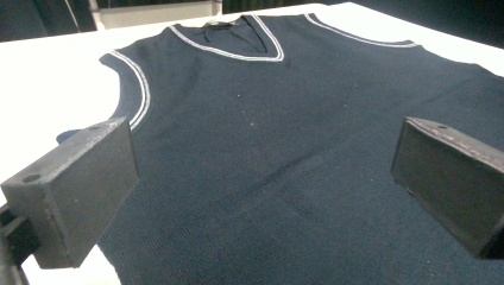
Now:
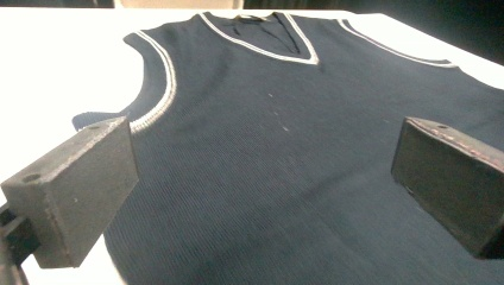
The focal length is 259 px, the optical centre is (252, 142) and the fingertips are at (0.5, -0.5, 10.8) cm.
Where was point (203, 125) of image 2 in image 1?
[176, 130]
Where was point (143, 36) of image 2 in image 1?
[117, 55]
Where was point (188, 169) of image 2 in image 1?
[163, 169]
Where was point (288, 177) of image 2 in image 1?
[252, 166]
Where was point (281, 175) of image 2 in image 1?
[245, 165]
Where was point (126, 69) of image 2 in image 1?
[103, 88]
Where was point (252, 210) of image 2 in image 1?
[220, 197]
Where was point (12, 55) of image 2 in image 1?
out of view
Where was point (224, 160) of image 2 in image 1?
[194, 158]
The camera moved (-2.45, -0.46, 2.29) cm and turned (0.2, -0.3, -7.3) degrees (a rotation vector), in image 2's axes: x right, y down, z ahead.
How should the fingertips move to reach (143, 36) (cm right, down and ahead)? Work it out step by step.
Same point in image 1: (117, 55)
Lens distortion: small
Corrected for the turn = (117, 55) rotated by (-0.2, 0.3, 7.3) degrees = (131, 40)
Disparity in x = 131 - 143 = -12 px
Pixels from centre = 131 - 252 = -121 px
Depth = (focal length × move right - pixels from centre × move ahead) / disparity = (259 × (-2.45) - (-121) × 2.29) / (-12) = (-634.55 - (-277.09)) / (-12) = -357.46 / (-12) = 29.8 cm
Right of the camera ≈ -12.7 cm
Down from the camera ≈ -12.4 cm
Offset = (right, down, depth) - fingertips = (-12.7, -12.4, 29.8) - (0.5, -0.5, 10.8) = (-13.2, -11.9, 19.0) cm
If I closed now, would that point be between the fingertips? no
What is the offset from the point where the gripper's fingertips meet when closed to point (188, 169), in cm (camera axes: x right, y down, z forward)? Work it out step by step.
Same point in image 1: (163, 169)
Lens distortion: small
Corrected for the turn = (163, 169) rotated by (-0.2, 0.3, 7.3) degrees = (162, 158)
Disparity in x = 162 - 188 = -26 px
Pixels from centre = 162 - 252 = -90 px
Depth = (focal length × move right - pixels from centre × move ahead) / disparity = (259 × (-2.45) - (-90) × 2.29) / (-26) = (-634.55 - (-206.1)) / (-26) = -428.45 / (-26) = 16.5 cm
Right of the camera = (x - centre x) × depth / focal length = (188 - 252) × 16.5 / 259 = -4.1 cm
Down from the camera = (y - centre y) × depth / focal length = (169 - 142) × 16.5 / 259 = 1.7 cm
Offset = (right, down, depth) - fingertips = (-4.1, 1.7, 16.5) - (0.5, -0.5, 10.8) = (-4.6, 2.2, 5.7) cm
If I closed now, would that point be between the fingertips? no
